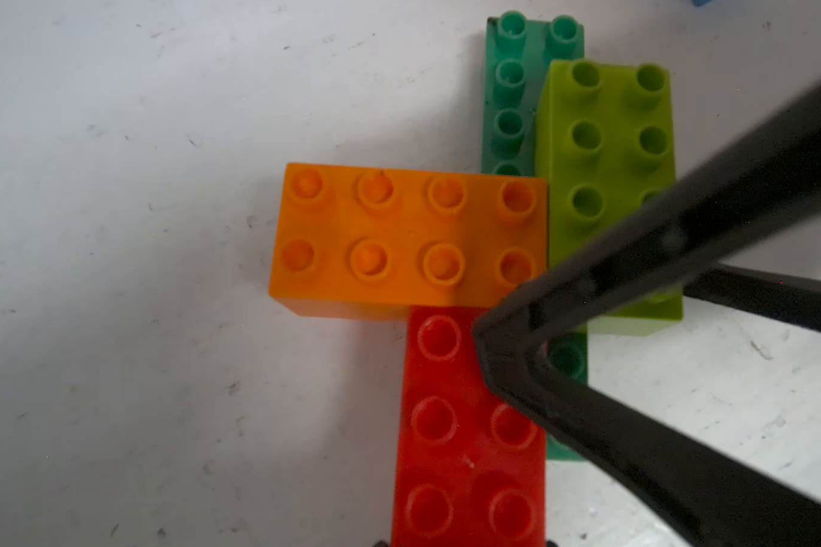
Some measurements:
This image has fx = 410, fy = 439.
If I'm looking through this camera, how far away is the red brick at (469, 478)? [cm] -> Roughly 8.5 cm.
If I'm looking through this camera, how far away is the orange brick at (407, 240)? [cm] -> Roughly 9.6 cm.
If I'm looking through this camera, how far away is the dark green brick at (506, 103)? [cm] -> Roughly 12.3 cm.
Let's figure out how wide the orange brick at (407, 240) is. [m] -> 0.033 m or so.
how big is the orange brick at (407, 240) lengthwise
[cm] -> Looks like 6.3 cm.
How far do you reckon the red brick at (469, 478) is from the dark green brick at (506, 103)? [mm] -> Just about 102 mm.
